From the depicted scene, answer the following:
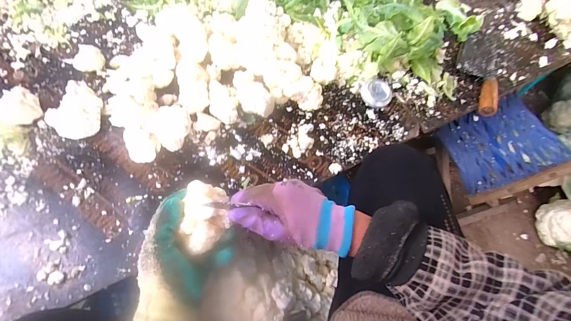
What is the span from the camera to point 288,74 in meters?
0.568

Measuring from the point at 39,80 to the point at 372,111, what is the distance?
2.294ft

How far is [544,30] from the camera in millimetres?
810

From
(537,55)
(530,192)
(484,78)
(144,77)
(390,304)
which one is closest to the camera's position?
(390,304)

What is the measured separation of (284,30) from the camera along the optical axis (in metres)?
0.663

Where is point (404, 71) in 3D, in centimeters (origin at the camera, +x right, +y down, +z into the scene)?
(27.1, -20.2, 65.0)

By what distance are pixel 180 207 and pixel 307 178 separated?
24.7 cm

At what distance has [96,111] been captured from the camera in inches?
22.32

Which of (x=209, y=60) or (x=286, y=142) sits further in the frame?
(x=209, y=60)

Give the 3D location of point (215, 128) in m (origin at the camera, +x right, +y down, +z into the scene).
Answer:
(-0.134, -0.062, 0.561)

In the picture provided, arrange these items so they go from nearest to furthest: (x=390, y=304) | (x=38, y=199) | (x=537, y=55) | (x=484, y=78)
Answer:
(x=390, y=304) < (x=38, y=199) < (x=484, y=78) < (x=537, y=55)

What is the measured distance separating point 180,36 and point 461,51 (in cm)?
68.3

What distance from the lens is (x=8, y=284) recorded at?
44.6 cm

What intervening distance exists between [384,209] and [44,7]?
35.79 inches

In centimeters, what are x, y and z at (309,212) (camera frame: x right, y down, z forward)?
(2.8, 5.9, 32.7)

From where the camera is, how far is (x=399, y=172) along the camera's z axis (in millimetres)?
502

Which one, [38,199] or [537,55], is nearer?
[38,199]

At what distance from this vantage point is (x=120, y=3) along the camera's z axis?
29.18 inches

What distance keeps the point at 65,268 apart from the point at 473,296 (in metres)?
0.561

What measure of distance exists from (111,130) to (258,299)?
44.1 cm

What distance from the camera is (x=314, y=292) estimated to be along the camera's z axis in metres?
0.641

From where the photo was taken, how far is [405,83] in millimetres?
645

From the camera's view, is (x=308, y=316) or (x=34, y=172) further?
(x=308, y=316)
